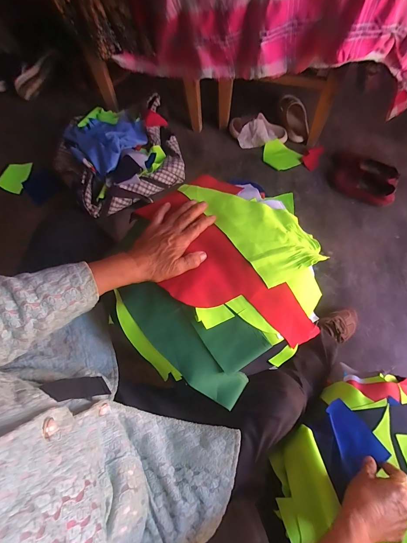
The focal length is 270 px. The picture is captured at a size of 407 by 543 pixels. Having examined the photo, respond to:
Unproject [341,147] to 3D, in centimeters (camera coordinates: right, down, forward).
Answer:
(53.2, -46.9, 104.9)

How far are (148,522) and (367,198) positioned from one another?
41.78 inches

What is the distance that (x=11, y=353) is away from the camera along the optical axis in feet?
1.117

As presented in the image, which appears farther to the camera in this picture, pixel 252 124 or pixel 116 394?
pixel 252 124

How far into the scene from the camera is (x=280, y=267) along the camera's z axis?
16.64 inches

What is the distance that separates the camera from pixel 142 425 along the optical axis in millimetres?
383

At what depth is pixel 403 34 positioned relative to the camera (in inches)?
24.11

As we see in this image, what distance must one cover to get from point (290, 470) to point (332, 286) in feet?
1.913

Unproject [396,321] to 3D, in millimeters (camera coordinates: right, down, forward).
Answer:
(619, 165, 829)

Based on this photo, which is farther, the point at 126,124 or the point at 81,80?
the point at 81,80

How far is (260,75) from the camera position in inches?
29.02

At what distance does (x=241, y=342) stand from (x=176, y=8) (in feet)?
2.656

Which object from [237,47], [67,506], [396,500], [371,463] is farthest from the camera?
[237,47]

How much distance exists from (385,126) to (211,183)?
88.8 cm

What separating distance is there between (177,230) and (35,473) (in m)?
0.333

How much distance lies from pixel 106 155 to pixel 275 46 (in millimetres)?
575

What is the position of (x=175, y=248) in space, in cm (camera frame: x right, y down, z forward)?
(-4.1, -3.3, 41.8)

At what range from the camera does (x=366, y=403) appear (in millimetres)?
458

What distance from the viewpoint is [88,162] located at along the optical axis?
0.930 metres

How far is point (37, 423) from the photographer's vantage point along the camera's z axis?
0.775ft

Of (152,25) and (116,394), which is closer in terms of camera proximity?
(116,394)

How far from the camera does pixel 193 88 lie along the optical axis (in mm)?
941

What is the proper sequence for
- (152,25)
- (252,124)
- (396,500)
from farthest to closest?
(252,124) → (152,25) → (396,500)
